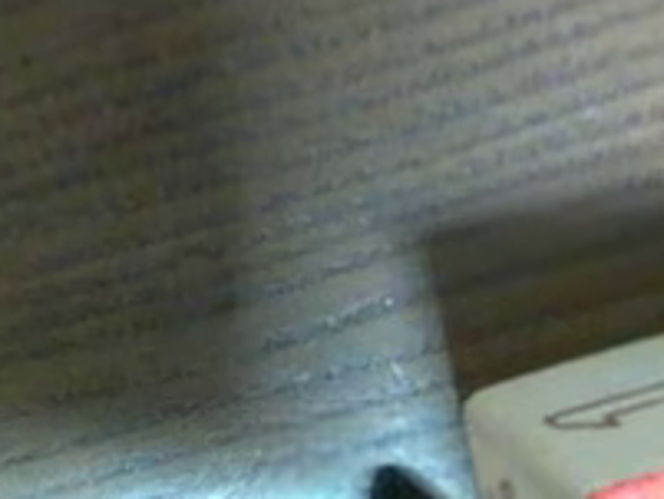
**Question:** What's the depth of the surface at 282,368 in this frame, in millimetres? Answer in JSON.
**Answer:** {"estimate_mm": 126}

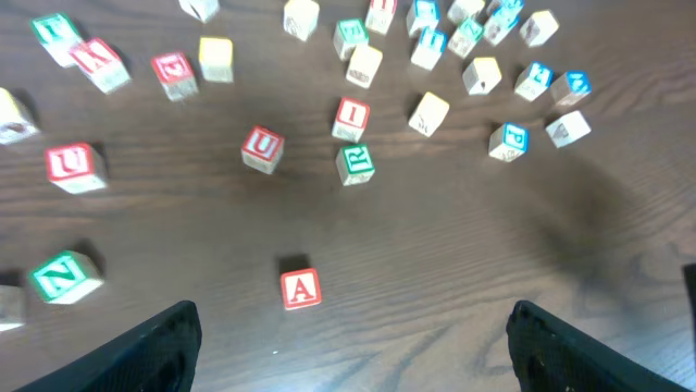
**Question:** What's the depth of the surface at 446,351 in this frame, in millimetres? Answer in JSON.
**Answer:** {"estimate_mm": 340}

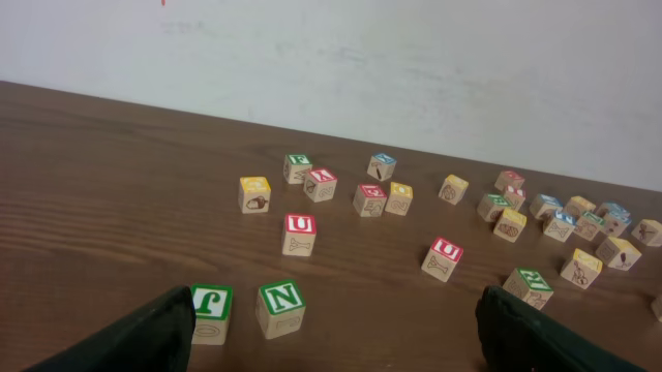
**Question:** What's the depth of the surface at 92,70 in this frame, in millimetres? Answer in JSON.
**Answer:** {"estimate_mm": 535}

